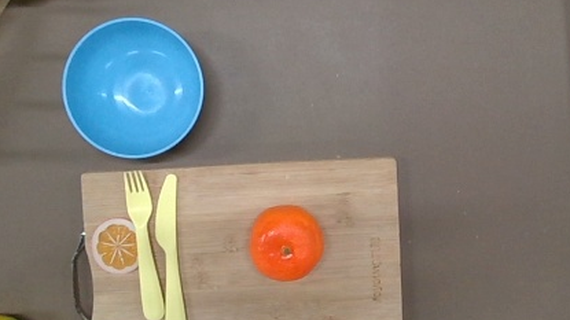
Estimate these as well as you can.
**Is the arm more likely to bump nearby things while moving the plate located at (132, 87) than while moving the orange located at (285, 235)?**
Yes

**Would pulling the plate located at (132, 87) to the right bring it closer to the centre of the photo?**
Yes

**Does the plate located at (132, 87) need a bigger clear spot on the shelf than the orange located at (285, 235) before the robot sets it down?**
Yes

